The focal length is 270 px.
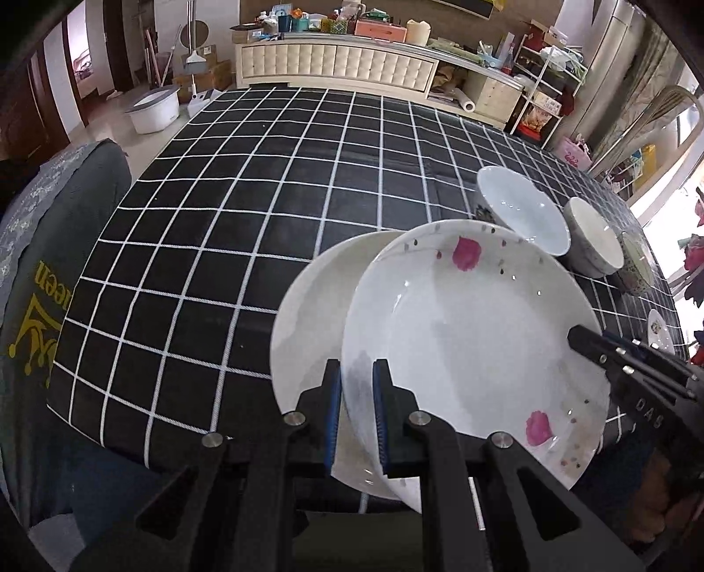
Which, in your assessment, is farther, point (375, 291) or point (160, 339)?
point (160, 339)

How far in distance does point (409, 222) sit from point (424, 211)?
0.085 ft

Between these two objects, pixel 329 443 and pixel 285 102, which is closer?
pixel 329 443

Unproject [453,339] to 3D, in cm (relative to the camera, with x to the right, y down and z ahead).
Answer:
(5.9, 2.6, 15.2)

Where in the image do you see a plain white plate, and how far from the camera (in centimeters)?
[308,317], 14.5 centimeters

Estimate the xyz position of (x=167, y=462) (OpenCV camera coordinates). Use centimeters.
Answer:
(-12.4, 11.1, 12.0)

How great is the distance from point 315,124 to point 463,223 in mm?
270

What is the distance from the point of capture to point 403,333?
0.475ft

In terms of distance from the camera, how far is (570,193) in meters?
0.363

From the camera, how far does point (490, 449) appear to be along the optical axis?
0.060 meters

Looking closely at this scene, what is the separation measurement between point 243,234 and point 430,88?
5.671ft

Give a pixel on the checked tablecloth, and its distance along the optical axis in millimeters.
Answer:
(220, 229), 211 millimeters

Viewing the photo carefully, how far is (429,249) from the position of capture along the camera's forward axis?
161mm

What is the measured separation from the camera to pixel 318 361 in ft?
0.441

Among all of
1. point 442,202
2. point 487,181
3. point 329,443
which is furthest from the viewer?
point 442,202

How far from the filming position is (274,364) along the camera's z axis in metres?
0.132

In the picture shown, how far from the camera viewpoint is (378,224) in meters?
0.236

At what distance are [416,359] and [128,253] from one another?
10.32 inches

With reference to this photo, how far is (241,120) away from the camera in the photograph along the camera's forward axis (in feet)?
1.003
